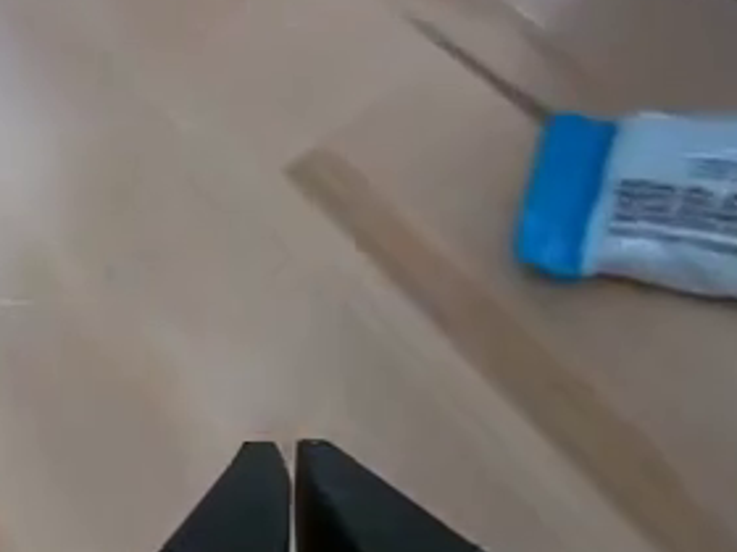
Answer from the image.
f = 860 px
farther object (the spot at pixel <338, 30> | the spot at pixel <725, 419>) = spot at pixel <338, 30>
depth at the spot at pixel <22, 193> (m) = 0.18
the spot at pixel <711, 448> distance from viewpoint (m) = 0.15
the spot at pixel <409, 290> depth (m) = 0.17
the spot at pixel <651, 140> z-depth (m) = 0.16
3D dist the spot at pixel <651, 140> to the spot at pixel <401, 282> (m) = 0.05
